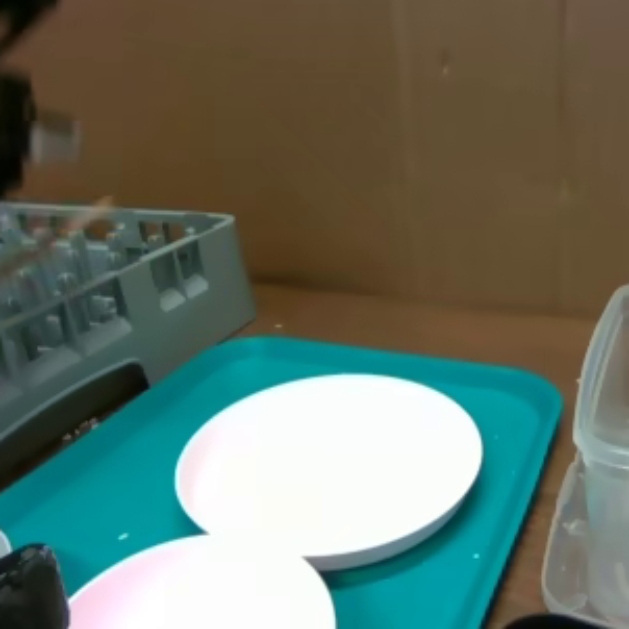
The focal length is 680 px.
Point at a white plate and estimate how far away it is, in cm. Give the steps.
Location: (332, 465)
Opposite edges: (181, 502), (479, 443)
Span in the image = sqrt((479 - 181)^2 + (502 - 443)^2) = 304 px
Real span: about 17.9 cm
Distance = focal length * real span / span in the image = 680 * 17.9 / 304 = 40.0 cm
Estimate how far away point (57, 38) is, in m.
0.755
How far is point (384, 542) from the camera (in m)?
0.343
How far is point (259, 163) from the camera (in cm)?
71.1
